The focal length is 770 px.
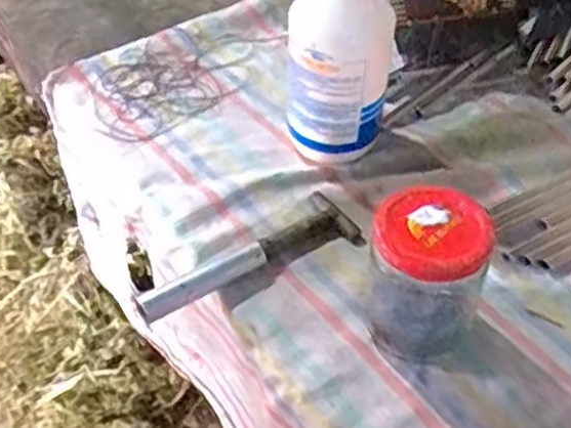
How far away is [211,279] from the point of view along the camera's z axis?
1.647 feet

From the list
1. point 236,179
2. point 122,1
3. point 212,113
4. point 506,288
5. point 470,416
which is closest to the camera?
point 470,416

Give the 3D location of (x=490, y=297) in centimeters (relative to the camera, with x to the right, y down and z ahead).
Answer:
(13.4, 5.4, 50.2)

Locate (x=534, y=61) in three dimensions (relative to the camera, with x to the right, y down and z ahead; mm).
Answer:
(216, -132, 670)

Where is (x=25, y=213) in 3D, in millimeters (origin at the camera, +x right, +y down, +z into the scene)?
(-362, -1, 1058)

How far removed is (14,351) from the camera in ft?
3.303

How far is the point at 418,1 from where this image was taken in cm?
63.1

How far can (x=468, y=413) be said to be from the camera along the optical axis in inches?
17.67

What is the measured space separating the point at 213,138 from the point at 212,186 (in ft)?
0.192

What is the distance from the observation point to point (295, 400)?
461mm

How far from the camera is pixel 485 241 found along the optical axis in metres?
0.421

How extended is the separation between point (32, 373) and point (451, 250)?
0.760 meters

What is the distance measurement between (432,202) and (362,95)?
129 mm

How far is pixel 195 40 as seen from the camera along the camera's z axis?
0.698m

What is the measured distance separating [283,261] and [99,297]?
21.50 inches

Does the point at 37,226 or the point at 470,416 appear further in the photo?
the point at 37,226

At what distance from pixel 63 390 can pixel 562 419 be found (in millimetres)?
699

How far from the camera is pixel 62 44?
730 mm

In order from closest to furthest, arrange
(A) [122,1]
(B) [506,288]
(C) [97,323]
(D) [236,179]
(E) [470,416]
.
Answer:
(E) [470,416] → (B) [506,288] → (D) [236,179] → (A) [122,1] → (C) [97,323]

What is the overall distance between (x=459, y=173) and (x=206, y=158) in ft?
0.636

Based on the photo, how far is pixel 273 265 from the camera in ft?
1.701

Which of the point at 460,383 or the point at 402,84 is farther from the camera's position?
the point at 402,84

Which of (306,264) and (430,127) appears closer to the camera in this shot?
(306,264)
